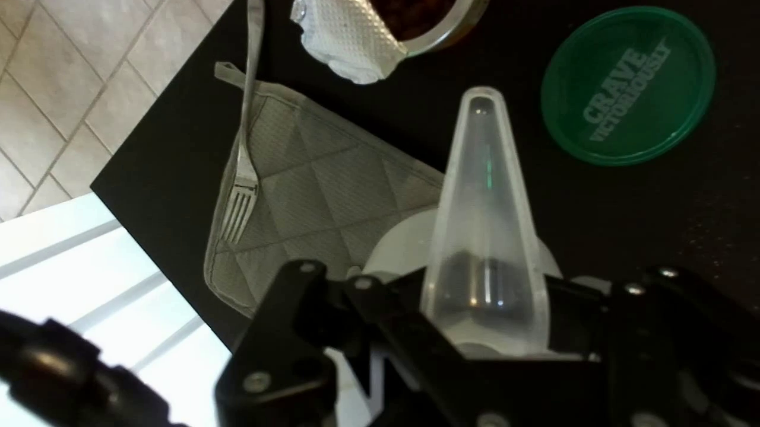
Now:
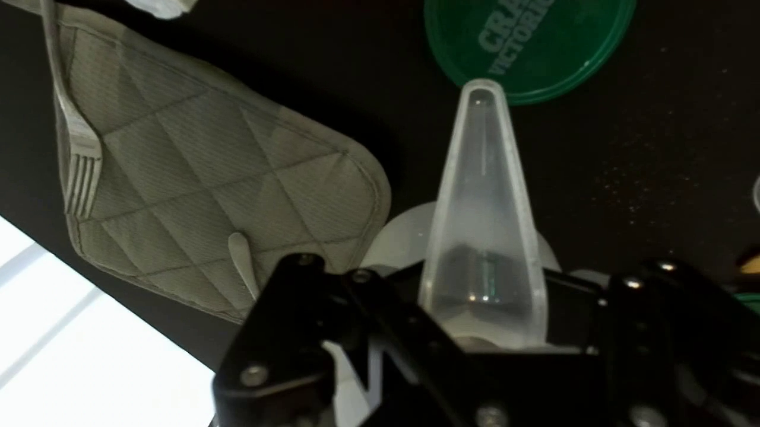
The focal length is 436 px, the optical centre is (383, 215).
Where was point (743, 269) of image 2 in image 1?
out of view
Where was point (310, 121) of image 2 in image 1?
[438, 172]
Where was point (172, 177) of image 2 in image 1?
[310, 214]
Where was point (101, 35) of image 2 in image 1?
[286, 101]
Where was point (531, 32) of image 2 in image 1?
[626, 109]
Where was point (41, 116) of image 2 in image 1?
[211, 164]
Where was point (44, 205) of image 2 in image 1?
[184, 240]
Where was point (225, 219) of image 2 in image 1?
[347, 255]
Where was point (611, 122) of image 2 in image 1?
[695, 183]
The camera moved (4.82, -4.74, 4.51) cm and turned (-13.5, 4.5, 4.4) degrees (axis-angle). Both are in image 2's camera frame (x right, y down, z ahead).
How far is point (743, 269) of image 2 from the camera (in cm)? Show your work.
Same point in image 1: out of view, so can't triangulate
Depth ≈ 24.2 cm
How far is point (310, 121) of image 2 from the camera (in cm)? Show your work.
Same point in image 1: (438, 172)
Lens distortion: small
With the camera's turn undone = (438, 172) rotated by (13.5, -4.5, -4.4) degrees = (398, 61)
Shift in x = 398 - 310 = 88 px
Pixels from centre = 398 - 383 = 15 px
Depth = (focal length × move right - pixels from centre × move ahead) / shift = (436 × 4.82 - 15 × 4.51) / 88 = (2101.52 - 67.65) / 88 = 2033.87 / 88 = 23.1 cm
